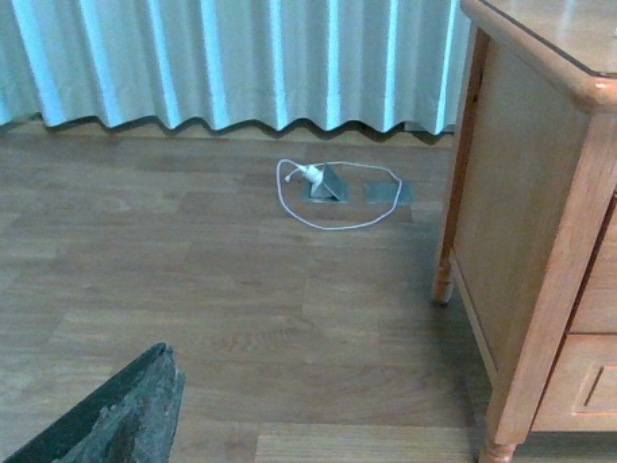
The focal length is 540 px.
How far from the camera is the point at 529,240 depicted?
0.502m

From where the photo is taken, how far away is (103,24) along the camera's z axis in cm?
148.9

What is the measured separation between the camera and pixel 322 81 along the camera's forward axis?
1.571 metres

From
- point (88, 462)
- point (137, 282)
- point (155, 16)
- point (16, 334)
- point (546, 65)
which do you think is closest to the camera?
point (88, 462)

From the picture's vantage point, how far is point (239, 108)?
5.345ft

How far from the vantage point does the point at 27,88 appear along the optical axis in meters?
1.624

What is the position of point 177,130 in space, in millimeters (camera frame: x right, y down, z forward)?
(-397, -307, 1687)

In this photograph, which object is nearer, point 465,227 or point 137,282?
point 465,227

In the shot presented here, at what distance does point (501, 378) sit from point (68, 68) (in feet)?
4.819

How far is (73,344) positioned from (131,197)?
1.703 ft

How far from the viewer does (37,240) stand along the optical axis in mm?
1156

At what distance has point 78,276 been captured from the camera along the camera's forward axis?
1050 millimetres

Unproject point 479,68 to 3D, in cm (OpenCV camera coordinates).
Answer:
(22.2, -21.1, 69.2)

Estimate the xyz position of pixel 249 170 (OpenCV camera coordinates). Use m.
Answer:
(-0.157, -0.161, 1.468)

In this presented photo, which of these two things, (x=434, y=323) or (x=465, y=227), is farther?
(x=434, y=323)

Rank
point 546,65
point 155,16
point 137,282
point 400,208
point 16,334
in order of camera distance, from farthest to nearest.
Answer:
point 155,16, point 400,208, point 137,282, point 16,334, point 546,65

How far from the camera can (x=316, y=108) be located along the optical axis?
64.27 inches

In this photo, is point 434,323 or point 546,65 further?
point 434,323

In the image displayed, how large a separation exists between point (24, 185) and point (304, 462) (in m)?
1.072

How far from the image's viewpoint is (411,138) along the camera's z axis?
1686 millimetres

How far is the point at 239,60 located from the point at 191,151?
292 mm

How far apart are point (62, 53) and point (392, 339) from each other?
124.1cm

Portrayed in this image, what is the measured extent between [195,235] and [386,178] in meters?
0.540
